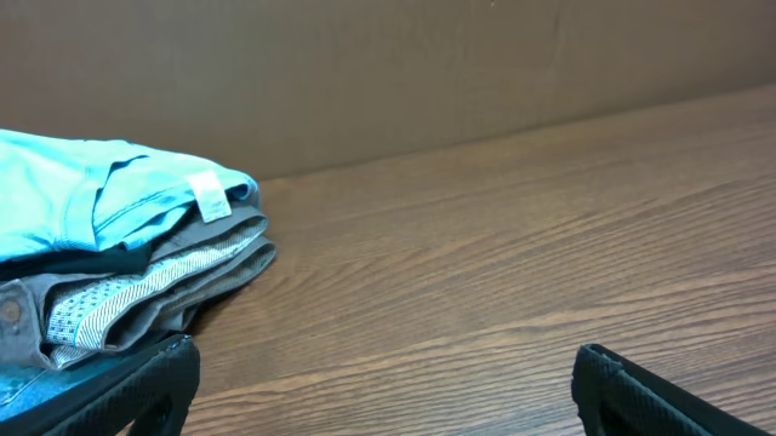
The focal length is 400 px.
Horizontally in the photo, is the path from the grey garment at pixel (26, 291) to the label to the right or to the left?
right
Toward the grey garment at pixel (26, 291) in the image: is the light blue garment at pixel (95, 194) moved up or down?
down
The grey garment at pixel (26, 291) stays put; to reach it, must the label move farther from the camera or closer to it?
closer
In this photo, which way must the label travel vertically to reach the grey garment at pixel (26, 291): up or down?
down
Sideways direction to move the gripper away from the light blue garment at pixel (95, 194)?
right
